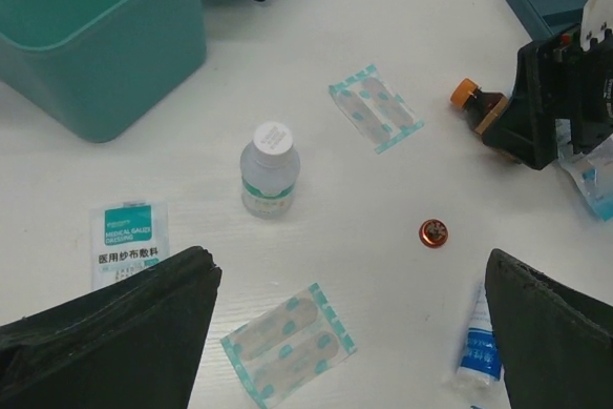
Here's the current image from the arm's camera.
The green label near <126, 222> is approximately 4 centimeters in width.
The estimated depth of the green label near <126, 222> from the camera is 37 centimeters.
